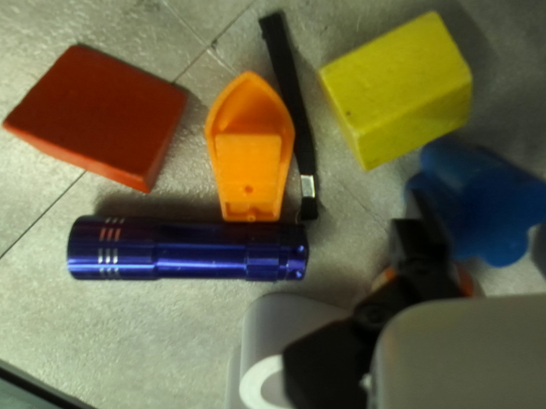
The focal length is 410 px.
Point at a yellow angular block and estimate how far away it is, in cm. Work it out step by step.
Location: (402, 87)
Endpoints: (338, 121), (464, 59)
Span in pixels = √((464 − 338)² + (121 − 59)²) = 140 px
Physical span ≈ 4.2 cm
Depth = focal length × physical span ÷ span in pixels = 410 × 4.2 ÷ 140 = 12.3 cm
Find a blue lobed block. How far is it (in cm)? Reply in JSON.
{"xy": [485, 200], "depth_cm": 13.7}
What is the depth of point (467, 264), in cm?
20.1
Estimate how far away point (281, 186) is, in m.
0.141
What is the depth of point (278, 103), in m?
0.131
